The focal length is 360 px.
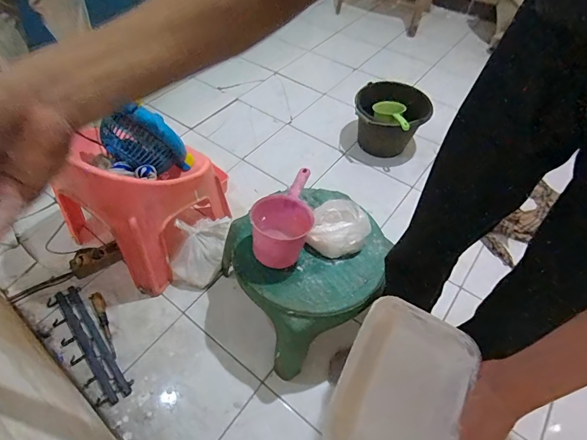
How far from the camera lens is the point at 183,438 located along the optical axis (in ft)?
2.69

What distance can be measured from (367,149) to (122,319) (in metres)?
1.09

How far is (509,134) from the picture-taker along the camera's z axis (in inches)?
21.85

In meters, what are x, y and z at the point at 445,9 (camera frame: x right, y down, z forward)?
(0.855, -1.195, 2.119)

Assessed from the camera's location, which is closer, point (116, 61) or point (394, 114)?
point (116, 61)

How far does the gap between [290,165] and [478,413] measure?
3.764ft

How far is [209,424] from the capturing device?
0.84m

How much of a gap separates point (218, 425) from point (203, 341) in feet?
0.69

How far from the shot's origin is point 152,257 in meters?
1.00

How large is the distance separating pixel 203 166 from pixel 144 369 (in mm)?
577

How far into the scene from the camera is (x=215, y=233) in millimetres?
1071

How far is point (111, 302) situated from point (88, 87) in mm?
933

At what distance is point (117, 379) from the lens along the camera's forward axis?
0.89 metres

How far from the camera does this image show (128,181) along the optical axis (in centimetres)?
80.5

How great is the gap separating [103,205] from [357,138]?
3.379 feet

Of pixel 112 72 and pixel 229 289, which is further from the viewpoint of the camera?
pixel 229 289

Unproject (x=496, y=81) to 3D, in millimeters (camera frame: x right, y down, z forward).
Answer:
(280, -193, 527)

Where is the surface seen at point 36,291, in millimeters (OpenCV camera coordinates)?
(-750, 210, 990)

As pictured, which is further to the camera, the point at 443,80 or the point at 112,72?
the point at 443,80

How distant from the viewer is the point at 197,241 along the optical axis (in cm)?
103.3

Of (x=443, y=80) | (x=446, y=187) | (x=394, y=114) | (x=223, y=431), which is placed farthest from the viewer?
(x=443, y=80)

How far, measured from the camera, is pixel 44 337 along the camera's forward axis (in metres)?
0.94

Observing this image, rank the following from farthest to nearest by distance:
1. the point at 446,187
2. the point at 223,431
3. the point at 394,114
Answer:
1. the point at 394,114
2. the point at 223,431
3. the point at 446,187
